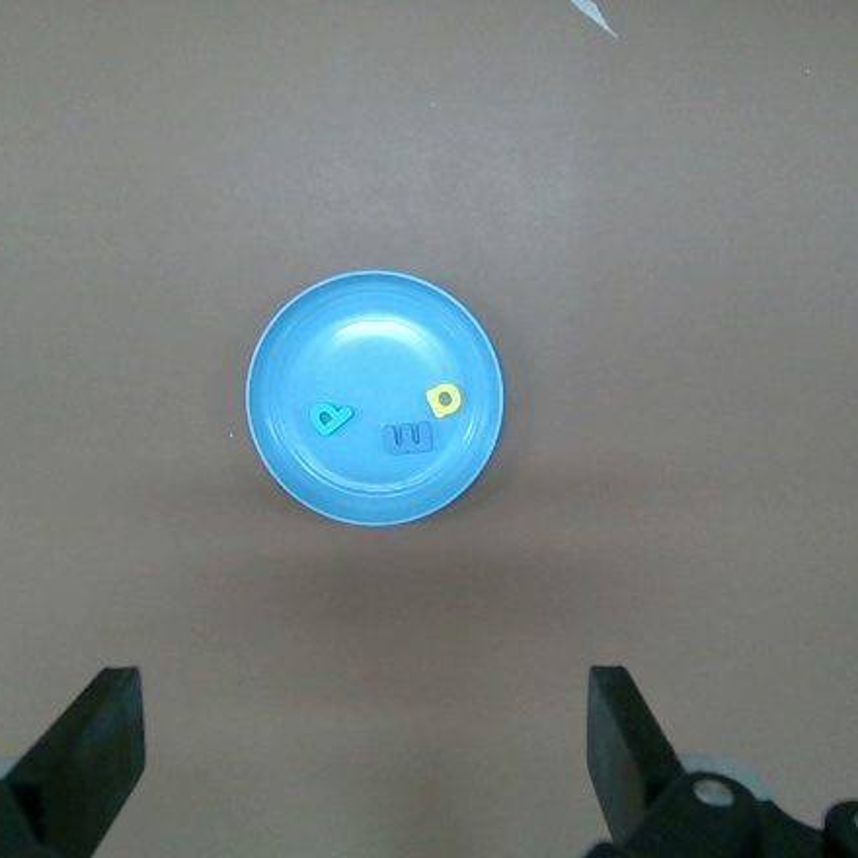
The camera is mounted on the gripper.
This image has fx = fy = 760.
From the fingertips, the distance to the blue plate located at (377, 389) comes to 43.8 centimetres.
